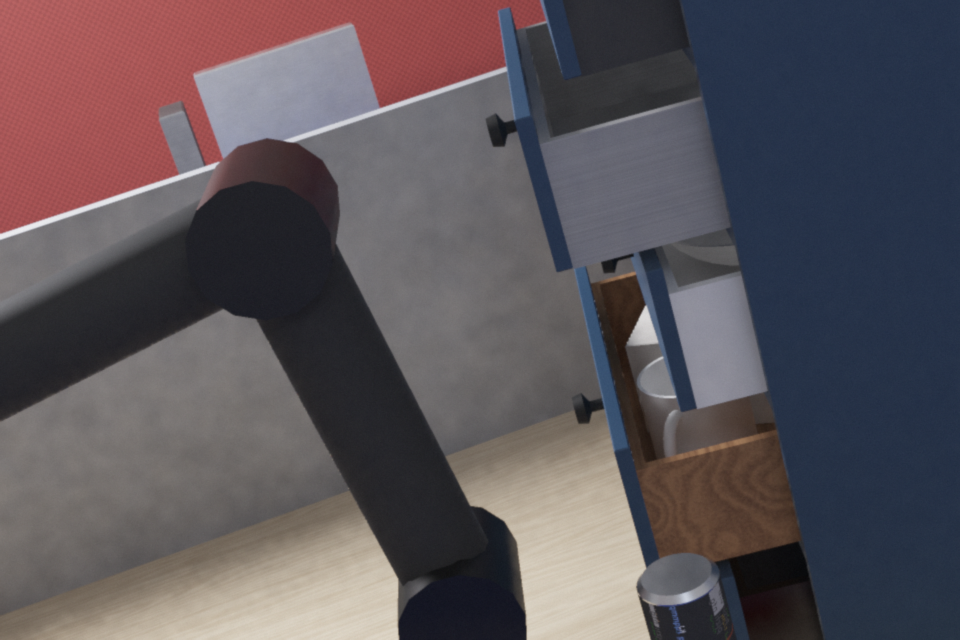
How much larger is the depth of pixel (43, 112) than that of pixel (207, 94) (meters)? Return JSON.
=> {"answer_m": 0.58}
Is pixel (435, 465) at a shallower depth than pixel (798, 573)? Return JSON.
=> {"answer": true}
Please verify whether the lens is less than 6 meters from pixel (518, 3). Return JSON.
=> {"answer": true}
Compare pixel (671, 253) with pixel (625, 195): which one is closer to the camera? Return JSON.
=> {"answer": "pixel (625, 195)"}
